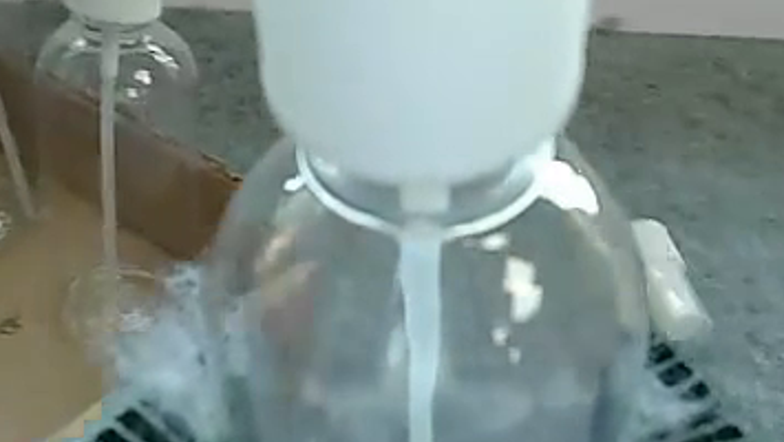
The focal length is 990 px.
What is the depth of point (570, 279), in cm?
8.9
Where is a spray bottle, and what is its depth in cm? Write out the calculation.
Position in the image: (113, 62)
Endpoints: (38, 85), (195, 85)
Size in pixels = 195 − 38 = 157 px
Actual size ≈ 3.7 cm
Depth = focal length × actual size / size in pixels = 990 × 3.7 / 157 = 23.3 cm
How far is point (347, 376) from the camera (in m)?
0.092
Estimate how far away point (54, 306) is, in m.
0.297
